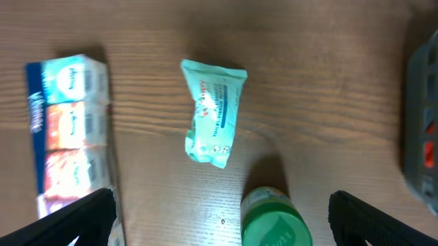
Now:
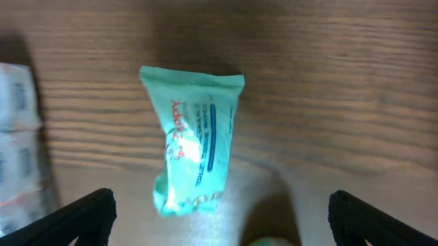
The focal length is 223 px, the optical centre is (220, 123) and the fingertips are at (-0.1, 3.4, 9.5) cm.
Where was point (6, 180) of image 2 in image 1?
[92, 132]
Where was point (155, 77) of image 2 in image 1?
[191, 67]
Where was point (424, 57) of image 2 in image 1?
[372, 60]
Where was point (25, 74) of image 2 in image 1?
[105, 69]
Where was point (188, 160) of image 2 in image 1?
[209, 118]
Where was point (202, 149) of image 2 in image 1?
[218, 112]
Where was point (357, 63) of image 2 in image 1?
[325, 63]
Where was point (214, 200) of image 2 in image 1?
[225, 153]
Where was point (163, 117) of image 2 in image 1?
[194, 89]
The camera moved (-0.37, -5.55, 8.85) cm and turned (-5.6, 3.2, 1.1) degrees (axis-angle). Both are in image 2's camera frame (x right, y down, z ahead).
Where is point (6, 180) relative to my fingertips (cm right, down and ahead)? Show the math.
Same point in image 1: (92, 132)
Lens distortion: small
Without the rotation = (92, 132) rotated by (5.6, -3.2, -1.1) degrees = (75, 113)
Disparity in x = 75 - 6 = 69 px
Pixels from centre = 75 - 220 = -145 px
Depth = (focal length × move right - pixels from centre × move ahead) / disparity = (223 × (-0.37) - (-145) × 8.85) / 69 = (-82.51 - (-1283.25)) / 69 = 1200.74 / 69 = 17.4 cm
Right of the camera ≈ -16.9 cm
Down from the camera ≈ 4.5 cm
From the fingertips = (right, down, depth) - fingertips = (-16.9, 4.5, 17.4) - (-0.1, 3.4, 9.5) = (-16.8, 1.1, 7.9) cm
Between the fingers? no
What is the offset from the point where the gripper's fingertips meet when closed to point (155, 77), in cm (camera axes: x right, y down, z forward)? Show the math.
Same point in image 1: (191, 67)
Lens distortion: small
Without the rotation = (191, 67) rotated by (5.6, -3.2, -1.1) degrees = (176, 43)
Disparity in y = 43 - 77 = -34 px
Pixels from centre = 43 - 123 = -80 px
Depth = (focal length × move down - pixels from centre × move ahead) / disparity = (223 × (-5.55) - (-80) × 8.85) / (-34) = (-1237.65 - (-708)) / (-34) = -529.65 / (-34) = 15.6 cm
Right of the camera = (x - centre x) × depth / focal length = (155 - 220) × 15.6 / 223 = -4.5 cm
Down from the camera = (y - centre y) × depth / focal length = (77 - 123) × 15.6 / 223 = -3.2 cm
From the fingertips = (right, down, depth) - fingertips = (-4.5, -3.2, 15.6) - (-0.1, 3.4, 9.5) = (-4.4, -6.6, 6.1) cm
Between the fingers? no
